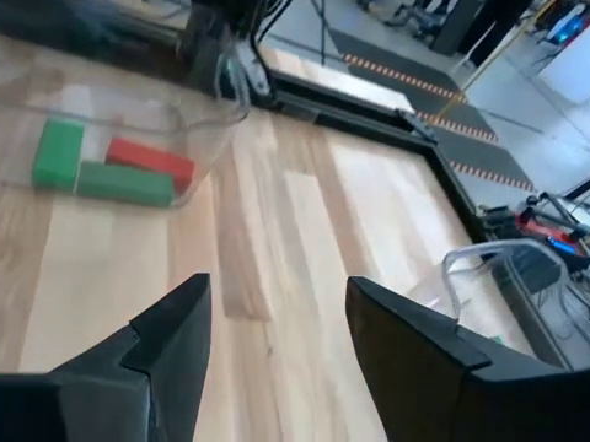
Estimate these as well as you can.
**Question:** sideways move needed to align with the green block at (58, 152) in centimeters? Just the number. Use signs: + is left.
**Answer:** 16.1

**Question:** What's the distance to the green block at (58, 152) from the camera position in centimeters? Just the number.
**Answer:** 31.3

